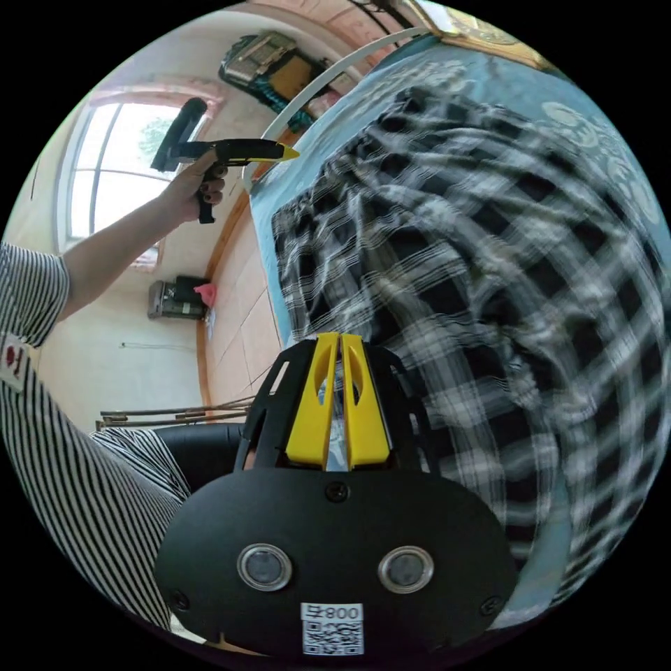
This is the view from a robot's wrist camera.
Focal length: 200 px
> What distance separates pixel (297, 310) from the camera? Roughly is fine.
Around 0.21 metres.
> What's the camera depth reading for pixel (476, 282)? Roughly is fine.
0.10 metres or so.
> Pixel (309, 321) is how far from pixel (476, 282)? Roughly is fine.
Straight line: 0.15 metres.
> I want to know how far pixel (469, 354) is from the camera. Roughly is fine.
Pixel (469, 354) sits about 0.11 metres away.
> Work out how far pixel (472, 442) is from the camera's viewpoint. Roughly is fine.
Around 0.10 metres.
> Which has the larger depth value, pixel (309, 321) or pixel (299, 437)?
My answer is pixel (309, 321).
